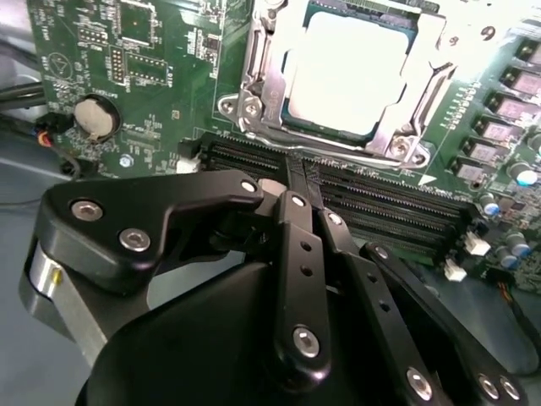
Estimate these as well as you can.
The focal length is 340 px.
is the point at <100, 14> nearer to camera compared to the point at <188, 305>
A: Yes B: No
B

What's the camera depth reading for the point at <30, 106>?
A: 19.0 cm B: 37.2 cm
A

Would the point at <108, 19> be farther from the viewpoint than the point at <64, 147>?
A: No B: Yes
A

